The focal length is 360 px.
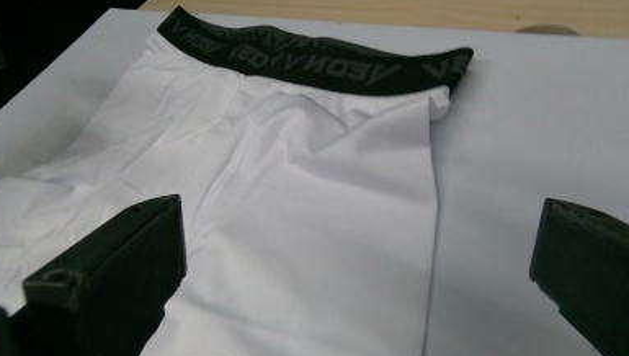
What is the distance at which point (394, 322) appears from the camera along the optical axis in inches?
6.17

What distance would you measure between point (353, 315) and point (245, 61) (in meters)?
0.23

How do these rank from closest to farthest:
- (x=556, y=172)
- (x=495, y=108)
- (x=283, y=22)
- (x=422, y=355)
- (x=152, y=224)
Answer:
(x=152, y=224)
(x=422, y=355)
(x=556, y=172)
(x=495, y=108)
(x=283, y=22)

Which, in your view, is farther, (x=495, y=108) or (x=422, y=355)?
(x=495, y=108)

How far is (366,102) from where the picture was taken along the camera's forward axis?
23.6 centimetres

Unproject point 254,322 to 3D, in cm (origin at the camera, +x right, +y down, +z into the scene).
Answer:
(-3.0, 7.3, 17.9)

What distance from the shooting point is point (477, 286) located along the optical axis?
0.15 meters

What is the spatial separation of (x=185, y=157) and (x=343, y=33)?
15.9 cm

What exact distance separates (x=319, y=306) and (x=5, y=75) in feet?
1.80

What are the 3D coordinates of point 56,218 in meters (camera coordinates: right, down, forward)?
(-0.205, 0.032, 0.284)

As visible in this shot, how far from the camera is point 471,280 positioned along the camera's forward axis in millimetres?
155

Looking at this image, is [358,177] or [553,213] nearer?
[553,213]

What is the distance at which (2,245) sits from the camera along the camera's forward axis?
29.1 cm

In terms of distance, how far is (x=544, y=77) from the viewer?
0.649ft

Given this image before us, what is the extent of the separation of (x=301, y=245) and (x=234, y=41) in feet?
0.73

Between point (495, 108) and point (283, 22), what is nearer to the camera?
point (495, 108)

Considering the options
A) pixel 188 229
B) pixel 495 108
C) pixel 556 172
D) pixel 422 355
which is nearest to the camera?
pixel 422 355

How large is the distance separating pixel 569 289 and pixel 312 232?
13.3cm

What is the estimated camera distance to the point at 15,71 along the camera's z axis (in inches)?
18.90

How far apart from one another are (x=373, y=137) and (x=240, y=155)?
0.306 ft

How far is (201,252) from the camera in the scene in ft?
0.70

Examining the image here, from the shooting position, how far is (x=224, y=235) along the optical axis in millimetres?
214

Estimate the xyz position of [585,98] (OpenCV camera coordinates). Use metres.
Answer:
(0.142, -0.042, 0.182)
